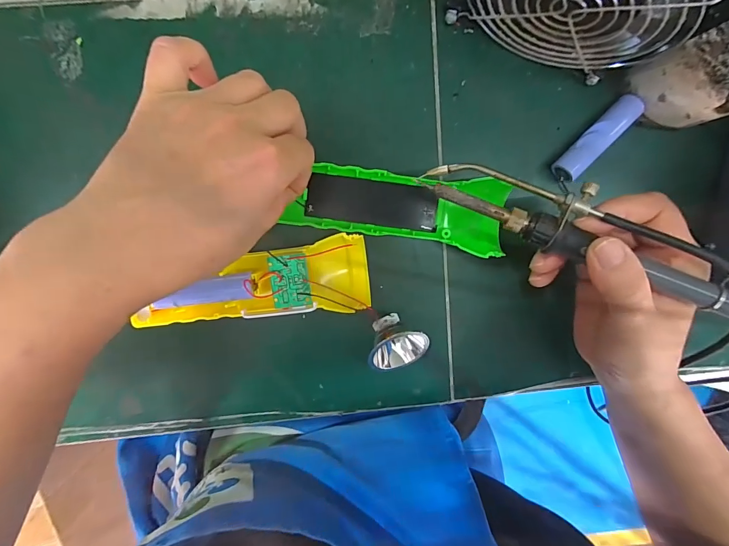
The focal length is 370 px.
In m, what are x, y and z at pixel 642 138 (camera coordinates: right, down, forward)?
(0.212, -0.103, 0.282)

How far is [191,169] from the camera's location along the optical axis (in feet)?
0.52

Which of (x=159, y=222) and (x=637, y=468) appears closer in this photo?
(x=159, y=222)

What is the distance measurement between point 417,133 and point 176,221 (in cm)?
17.2

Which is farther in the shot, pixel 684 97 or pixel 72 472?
pixel 72 472

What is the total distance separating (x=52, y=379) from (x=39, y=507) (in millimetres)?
535

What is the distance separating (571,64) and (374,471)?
0.28 m

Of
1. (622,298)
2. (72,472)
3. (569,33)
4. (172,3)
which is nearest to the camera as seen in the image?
(622,298)

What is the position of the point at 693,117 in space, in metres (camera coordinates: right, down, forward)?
(0.211, -0.100, 0.236)

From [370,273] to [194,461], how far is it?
23.1 cm

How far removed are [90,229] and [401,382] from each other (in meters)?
0.22

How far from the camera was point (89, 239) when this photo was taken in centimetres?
14.5

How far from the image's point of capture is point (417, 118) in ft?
0.84

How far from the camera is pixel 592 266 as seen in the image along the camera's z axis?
19.1 cm

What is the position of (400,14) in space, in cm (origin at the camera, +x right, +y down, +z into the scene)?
(2.4, -17.2, 24.4)

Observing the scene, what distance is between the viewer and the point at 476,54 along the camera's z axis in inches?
9.89

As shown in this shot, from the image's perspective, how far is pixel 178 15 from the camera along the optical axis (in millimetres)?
237

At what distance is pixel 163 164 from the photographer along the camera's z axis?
15.8cm

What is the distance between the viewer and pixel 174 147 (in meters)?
0.16

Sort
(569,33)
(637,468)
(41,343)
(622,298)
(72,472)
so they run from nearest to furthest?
(41,343), (622,298), (569,33), (637,468), (72,472)

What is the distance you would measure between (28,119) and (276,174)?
0.653ft

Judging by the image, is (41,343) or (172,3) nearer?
(41,343)

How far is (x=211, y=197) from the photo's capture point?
16.0 centimetres
